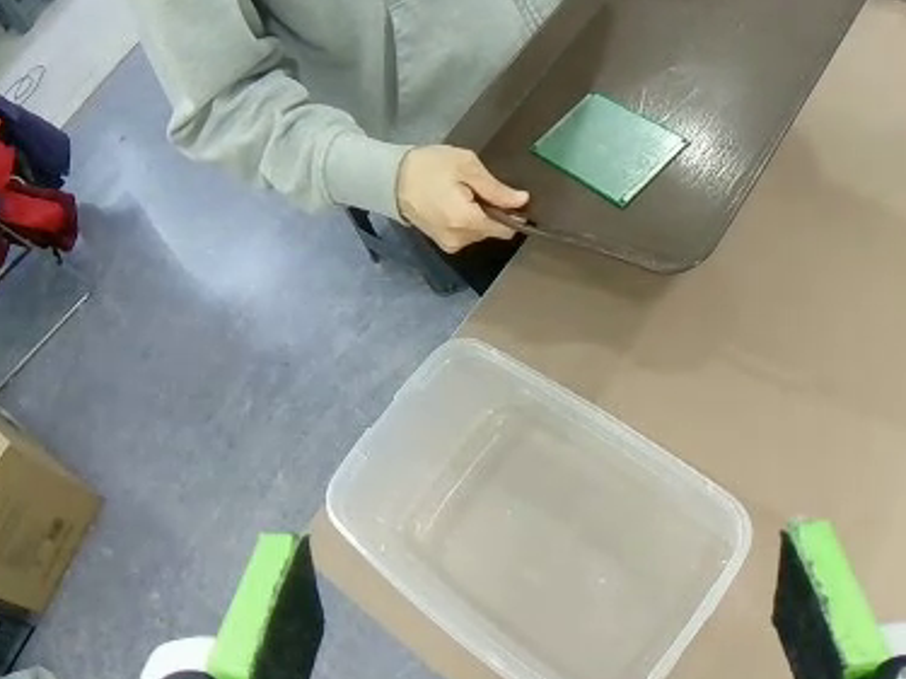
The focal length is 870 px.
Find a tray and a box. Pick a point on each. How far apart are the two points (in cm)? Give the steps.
Tray: at (740, 22), depth ≈ 75.3 cm
Box: at (547, 532), depth ≈ 75.8 cm
Difference in the image plane ≈ 49.1 cm
Depth difference = 75.8 - 75.3 = 0.5 cm
Distance = √(difference in the image plane² + depth difference²) = √(49.1² + 0.5²) = 49.1 cm
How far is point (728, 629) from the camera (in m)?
0.662
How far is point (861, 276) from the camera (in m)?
0.795
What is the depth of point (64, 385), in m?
2.301
